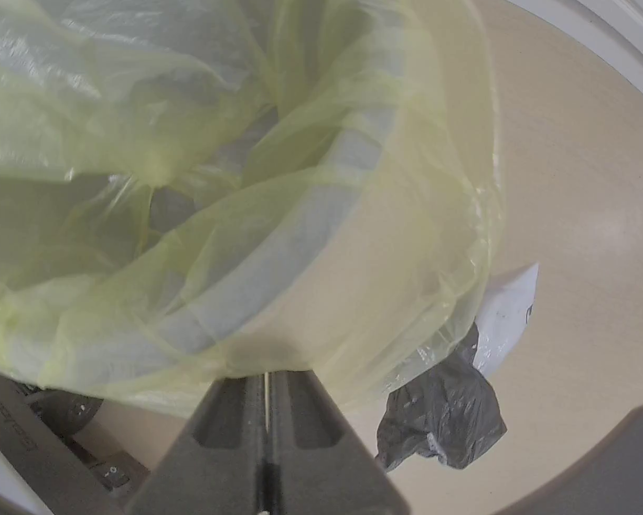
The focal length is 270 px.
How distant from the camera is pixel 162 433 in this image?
280 millimetres

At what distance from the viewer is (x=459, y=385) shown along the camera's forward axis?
21.0 centimetres

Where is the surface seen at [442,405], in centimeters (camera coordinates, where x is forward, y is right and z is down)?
(20.7, 9.9, 11.8)

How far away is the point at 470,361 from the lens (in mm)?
230

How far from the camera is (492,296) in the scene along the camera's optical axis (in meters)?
0.24

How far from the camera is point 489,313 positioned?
237mm

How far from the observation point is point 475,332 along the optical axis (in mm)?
239

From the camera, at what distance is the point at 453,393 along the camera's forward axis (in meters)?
0.21

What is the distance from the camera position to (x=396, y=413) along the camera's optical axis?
8.82 inches

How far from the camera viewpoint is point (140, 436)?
0.28m

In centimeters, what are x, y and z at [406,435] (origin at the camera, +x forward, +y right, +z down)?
(20.5, 7.1, 14.2)
